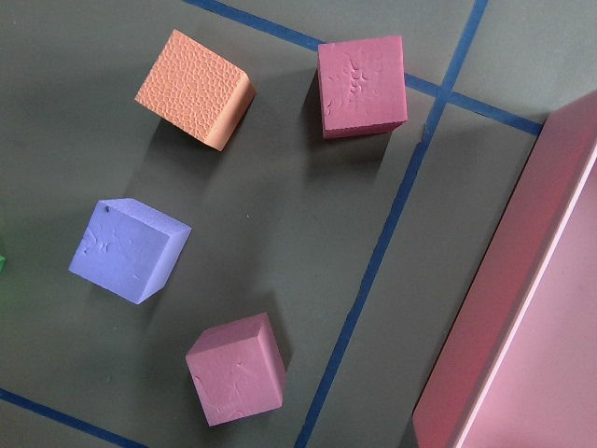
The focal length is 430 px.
The distance from the camera to pixel (71,398) minus the distance to pixel (370,97) comes out to 86 mm.
Pixel (422,22) sits 361 mm from the camera.
As far as I can tell, pixel (467,427) is 282 mm from the camera.
